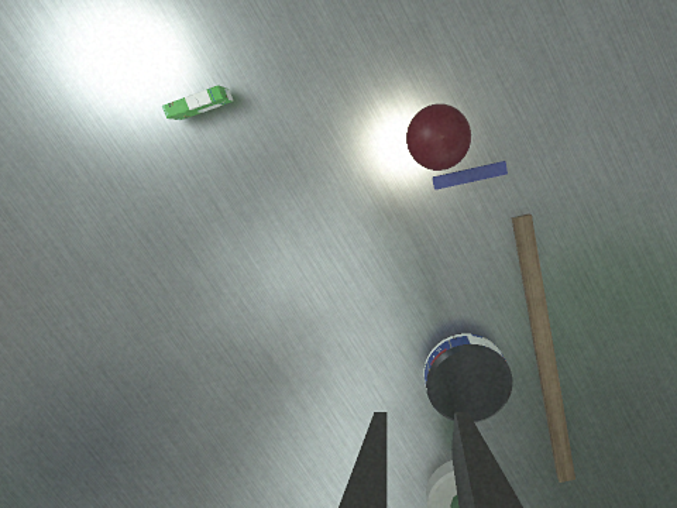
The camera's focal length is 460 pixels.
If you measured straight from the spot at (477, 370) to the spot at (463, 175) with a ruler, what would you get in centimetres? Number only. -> 19
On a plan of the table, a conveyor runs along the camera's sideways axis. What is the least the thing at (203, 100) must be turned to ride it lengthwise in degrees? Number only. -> 20
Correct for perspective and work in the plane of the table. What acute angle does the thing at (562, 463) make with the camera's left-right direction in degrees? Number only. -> 76
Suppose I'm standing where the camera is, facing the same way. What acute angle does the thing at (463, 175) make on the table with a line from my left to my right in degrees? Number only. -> 14
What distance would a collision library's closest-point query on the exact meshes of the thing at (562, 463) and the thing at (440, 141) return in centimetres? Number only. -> 8
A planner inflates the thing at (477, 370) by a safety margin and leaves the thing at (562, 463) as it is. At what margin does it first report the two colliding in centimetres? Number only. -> 3
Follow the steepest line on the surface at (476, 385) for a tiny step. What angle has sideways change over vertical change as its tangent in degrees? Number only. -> 90
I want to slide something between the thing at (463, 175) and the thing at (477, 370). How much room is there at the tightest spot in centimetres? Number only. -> 15
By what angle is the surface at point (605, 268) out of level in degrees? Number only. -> 0
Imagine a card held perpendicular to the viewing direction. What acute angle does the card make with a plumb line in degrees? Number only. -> 76
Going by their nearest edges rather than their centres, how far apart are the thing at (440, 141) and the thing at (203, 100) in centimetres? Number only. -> 16
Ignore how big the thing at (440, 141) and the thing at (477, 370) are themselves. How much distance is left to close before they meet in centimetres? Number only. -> 17
